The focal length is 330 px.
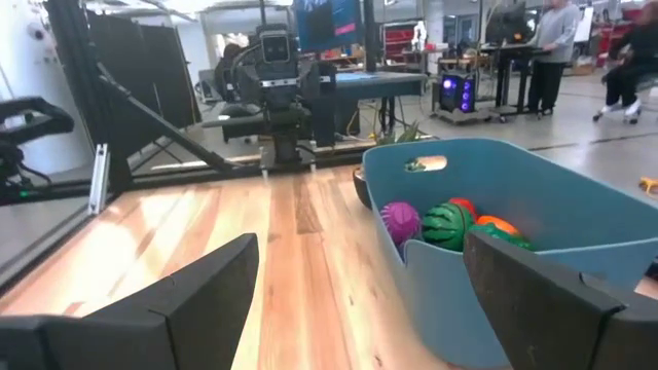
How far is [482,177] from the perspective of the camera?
440 millimetres

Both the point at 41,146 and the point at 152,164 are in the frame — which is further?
the point at 41,146

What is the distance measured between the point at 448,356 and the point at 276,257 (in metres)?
0.249

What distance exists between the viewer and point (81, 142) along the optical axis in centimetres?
356.0

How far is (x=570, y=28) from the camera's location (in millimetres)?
3616

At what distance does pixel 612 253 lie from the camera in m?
0.193

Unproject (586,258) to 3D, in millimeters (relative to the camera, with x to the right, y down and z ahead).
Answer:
(149, 41, 192)

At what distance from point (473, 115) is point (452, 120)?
26.1 cm

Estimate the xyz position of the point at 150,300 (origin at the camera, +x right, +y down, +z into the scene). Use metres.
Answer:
(-0.034, 0.022, 0.063)

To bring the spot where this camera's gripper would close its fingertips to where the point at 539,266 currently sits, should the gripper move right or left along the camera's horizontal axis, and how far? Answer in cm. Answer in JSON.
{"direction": "right", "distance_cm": 3.8}

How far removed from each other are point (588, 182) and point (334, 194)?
38.6 cm

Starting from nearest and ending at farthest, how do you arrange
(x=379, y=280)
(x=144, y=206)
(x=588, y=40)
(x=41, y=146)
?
(x=379, y=280) < (x=144, y=206) < (x=41, y=146) < (x=588, y=40)

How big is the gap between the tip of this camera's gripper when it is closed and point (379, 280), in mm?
282

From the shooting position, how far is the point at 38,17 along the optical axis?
3.205m

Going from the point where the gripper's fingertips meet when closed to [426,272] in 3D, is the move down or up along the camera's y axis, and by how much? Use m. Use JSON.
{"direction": "down", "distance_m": 0.039}

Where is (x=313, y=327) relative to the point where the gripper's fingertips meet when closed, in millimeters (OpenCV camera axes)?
(-27, 114, 208)

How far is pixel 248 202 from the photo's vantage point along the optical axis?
0.607 metres

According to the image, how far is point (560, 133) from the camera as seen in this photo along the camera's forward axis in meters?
3.726

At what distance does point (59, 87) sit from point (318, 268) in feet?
13.884

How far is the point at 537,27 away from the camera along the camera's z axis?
3810mm

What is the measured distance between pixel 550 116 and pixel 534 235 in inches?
194.64

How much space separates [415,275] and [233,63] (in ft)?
1.519

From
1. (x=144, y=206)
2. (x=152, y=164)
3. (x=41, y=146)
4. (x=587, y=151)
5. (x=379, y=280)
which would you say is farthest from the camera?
(x=41, y=146)

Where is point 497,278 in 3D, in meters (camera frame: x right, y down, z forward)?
(0.044, 0.024, 0.088)

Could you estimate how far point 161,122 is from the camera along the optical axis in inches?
26.53

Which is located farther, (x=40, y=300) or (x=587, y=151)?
(x=587, y=151)

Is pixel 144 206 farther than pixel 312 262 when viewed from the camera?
Yes
